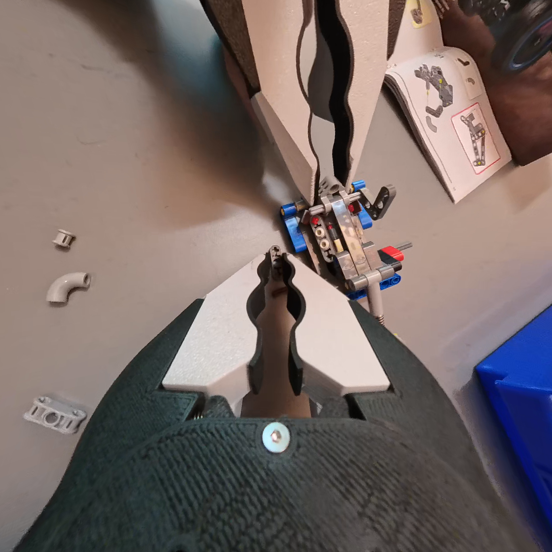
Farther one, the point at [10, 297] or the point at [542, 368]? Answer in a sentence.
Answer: The point at [542, 368] is more distant.
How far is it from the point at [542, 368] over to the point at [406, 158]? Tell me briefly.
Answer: About 181 mm apart.
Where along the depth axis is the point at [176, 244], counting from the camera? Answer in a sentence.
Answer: The camera is 143 mm from the point at [176, 244].
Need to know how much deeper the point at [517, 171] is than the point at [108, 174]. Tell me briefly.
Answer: 101 mm.
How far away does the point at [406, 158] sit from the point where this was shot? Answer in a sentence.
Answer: I'd estimate 202 mm.
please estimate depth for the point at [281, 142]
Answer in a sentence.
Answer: I'd estimate 119 mm.
